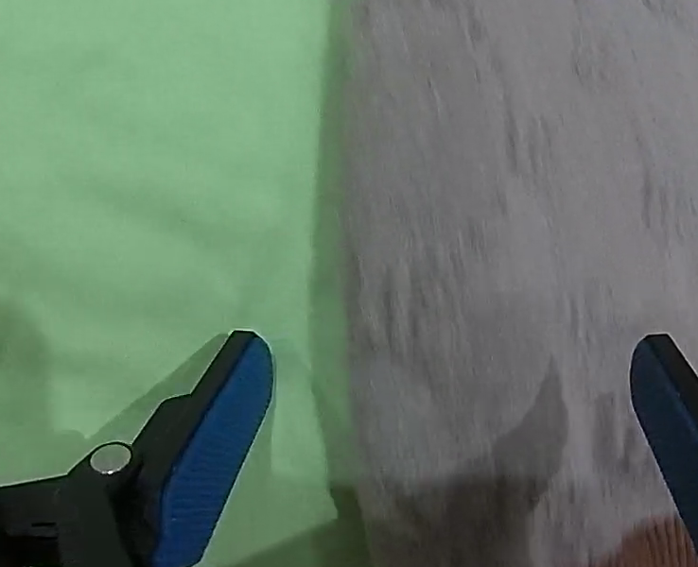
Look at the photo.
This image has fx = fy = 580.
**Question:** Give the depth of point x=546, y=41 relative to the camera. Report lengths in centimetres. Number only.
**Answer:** 14.3

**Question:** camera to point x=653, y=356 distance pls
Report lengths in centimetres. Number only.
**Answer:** 9.8

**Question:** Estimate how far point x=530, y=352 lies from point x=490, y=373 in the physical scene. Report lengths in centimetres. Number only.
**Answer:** 1.2

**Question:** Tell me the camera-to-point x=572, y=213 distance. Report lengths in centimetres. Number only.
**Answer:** 14.4

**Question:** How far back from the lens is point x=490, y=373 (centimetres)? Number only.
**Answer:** 13.6

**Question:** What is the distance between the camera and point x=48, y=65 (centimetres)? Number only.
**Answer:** 11.1

